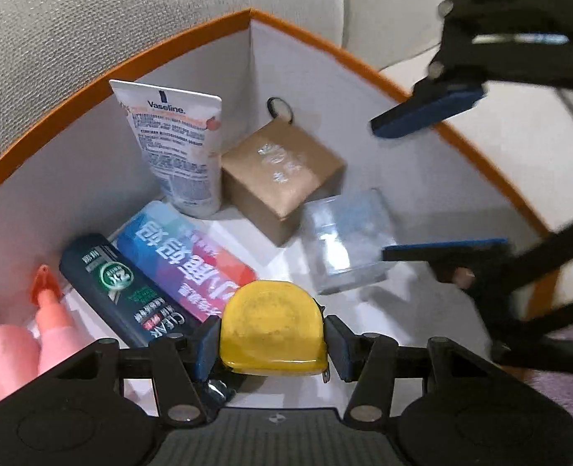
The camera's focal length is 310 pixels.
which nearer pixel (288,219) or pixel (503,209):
Pixel (503,209).
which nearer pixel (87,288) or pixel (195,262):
Pixel (87,288).
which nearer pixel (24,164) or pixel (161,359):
Pixel (161,359).
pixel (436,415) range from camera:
55 millimetres.
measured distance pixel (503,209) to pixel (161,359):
148 millimetres.
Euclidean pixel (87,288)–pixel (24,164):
78 millimetres.
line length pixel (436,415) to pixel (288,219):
135 millimetres.
